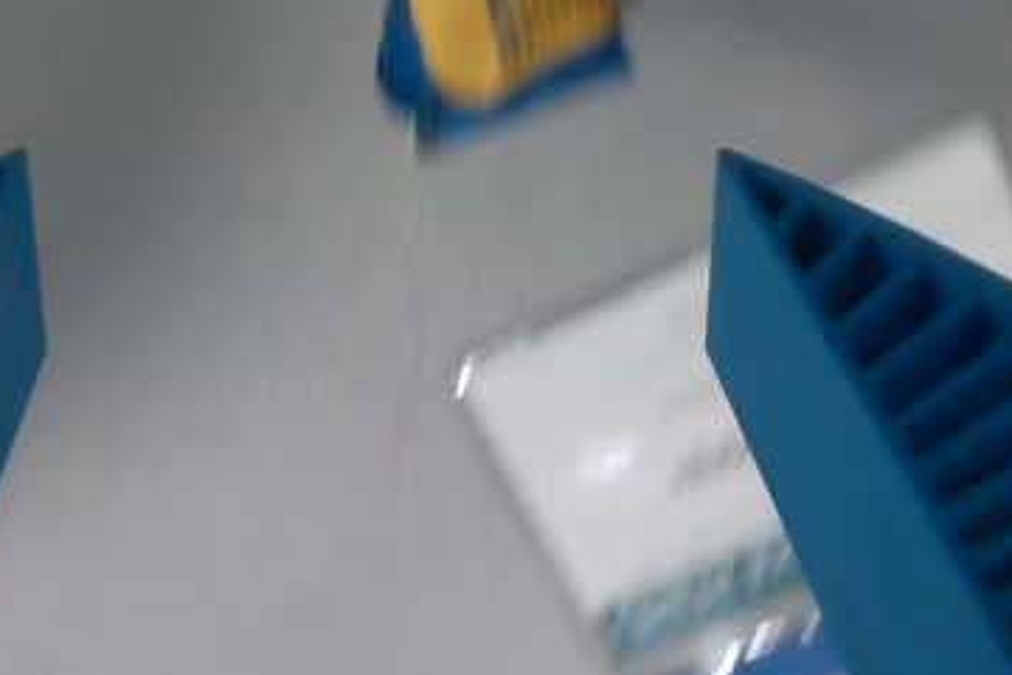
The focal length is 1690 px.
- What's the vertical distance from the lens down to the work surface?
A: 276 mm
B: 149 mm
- A
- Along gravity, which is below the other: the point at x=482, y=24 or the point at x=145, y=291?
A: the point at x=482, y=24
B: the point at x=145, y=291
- B
